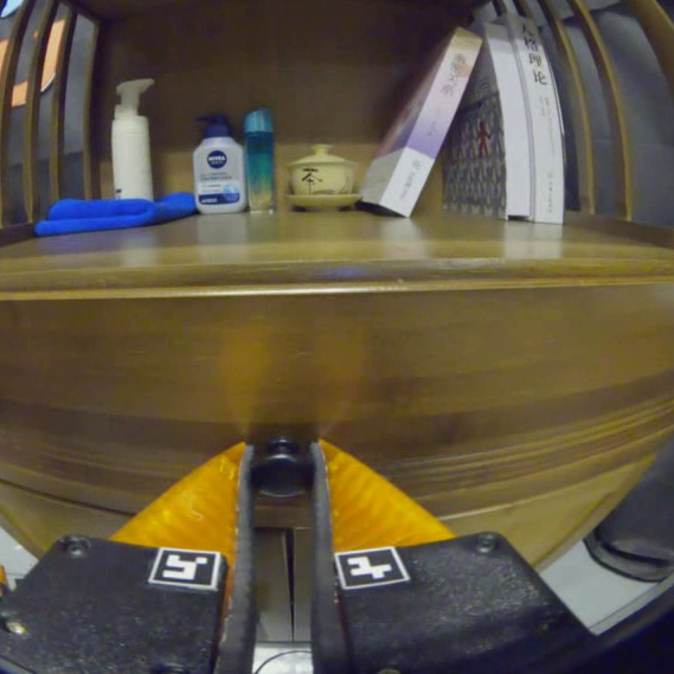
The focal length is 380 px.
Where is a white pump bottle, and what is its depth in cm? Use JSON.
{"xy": [132, 143], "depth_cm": 36.6}
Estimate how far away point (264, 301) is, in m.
0.117
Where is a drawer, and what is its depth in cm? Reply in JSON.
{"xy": [277, 374], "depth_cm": 12.4}
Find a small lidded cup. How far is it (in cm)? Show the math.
Position in the image: (323, 175)
Opposite edges: (289, 178), (355, 176)
Size in the image = sqrt((355 - 289)^2 + (178 - 176)^2) = 66 px
True size ≈ 6.9 cm
Depth = focal length * true size / size in the image = 380 * 6.9 / 66 = 39.7 cm
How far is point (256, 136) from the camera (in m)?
0.401
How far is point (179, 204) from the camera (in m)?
0.396
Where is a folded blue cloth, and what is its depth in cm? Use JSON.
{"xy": [111, 213], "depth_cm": 32.5}
